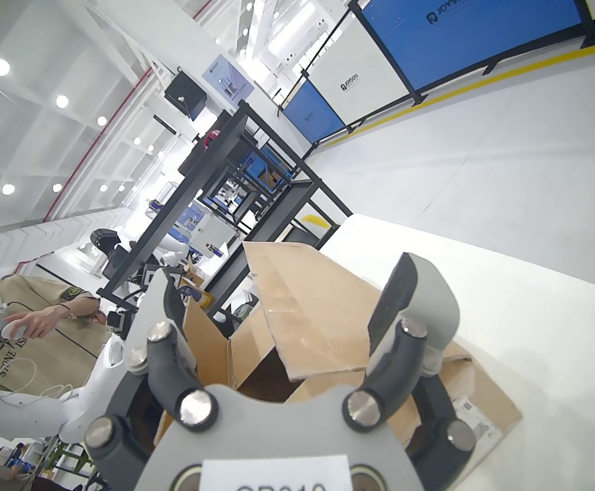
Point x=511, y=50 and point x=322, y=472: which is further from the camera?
Point x=511, y=50.
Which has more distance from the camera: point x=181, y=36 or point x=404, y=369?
Point x=181, y=36.
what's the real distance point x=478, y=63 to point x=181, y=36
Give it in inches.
123.5 in.
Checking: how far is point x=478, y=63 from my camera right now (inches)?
63.9 in.
